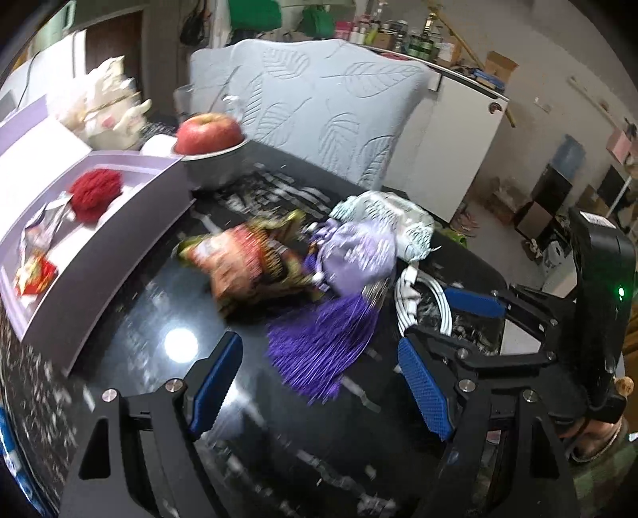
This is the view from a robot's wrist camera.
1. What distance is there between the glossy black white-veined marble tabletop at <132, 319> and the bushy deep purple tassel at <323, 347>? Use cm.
14.8
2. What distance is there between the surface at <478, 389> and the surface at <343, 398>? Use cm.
9.3
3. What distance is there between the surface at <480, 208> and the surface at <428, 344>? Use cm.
231.7
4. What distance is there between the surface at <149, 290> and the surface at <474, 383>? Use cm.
21.9
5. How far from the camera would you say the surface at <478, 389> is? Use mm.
66
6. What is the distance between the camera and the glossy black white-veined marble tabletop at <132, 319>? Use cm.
14.7
